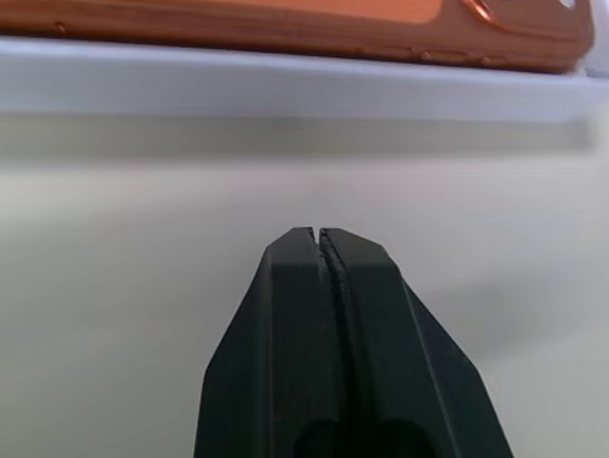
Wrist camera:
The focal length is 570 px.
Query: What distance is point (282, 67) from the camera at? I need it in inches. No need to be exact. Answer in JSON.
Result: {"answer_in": 4}
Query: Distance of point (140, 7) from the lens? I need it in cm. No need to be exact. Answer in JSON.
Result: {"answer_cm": 9}
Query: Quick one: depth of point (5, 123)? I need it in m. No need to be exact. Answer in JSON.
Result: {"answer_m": 0.09}
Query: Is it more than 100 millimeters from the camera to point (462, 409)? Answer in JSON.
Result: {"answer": false}
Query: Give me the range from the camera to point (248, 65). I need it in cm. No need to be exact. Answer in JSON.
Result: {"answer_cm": 10}
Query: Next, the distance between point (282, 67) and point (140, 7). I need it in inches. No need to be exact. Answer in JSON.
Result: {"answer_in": 1}
